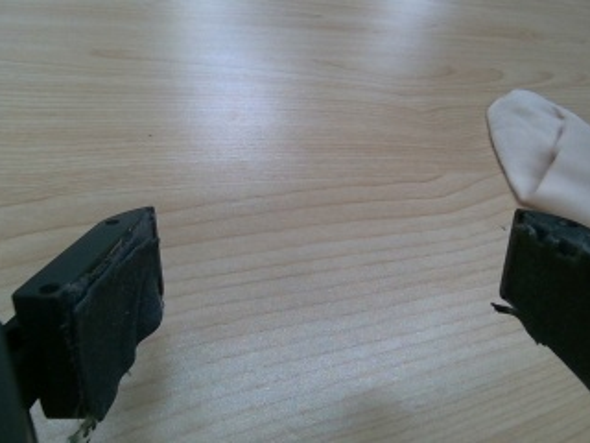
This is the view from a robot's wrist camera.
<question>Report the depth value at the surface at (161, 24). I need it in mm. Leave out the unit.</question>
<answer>214</answer>
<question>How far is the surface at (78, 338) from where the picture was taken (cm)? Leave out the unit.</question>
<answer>6.0</answer>
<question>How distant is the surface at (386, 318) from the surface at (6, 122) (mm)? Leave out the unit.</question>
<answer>153</answer>
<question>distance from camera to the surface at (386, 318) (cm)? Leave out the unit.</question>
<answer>12.9</answer>
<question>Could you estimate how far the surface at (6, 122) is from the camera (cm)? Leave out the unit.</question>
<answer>14.5</answer>
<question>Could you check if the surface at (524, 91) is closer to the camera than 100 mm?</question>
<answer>No</answer>
